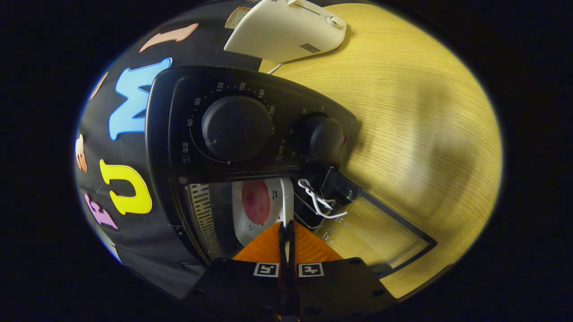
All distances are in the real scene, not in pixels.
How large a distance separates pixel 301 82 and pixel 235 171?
0.221 m

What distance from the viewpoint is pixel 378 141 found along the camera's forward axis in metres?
0.130

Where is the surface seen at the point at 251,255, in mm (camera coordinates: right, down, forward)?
(-27, 74, 78)

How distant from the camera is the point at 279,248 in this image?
0.092 meters

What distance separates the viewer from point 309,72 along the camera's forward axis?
0.668 ft

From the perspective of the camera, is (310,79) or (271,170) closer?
(271,170)

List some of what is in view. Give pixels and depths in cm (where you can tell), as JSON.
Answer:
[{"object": "white pop-up toaster", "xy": [286, 31]}, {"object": "light wooden table", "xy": [416, 112]}, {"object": "black toaster oven", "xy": [179, 133], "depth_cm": 6.0}, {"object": "white cord", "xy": [319, 201]}, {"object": "white plate", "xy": [243, 226], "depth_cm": 21.2}]

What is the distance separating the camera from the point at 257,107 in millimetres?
72

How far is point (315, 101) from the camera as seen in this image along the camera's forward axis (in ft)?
0.326

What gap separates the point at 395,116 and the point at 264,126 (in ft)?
0.429

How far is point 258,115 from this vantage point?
0.074 metres

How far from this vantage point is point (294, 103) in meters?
0.091

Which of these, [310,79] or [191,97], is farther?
[310,79]

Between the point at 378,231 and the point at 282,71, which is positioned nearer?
the point at 378,231

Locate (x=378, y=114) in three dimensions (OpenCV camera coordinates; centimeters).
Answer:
(9.6, -6.2, 12.7)

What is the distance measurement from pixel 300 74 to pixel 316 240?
0.949 ft

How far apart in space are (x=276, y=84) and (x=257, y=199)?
0.160 metres

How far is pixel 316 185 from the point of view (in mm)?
139
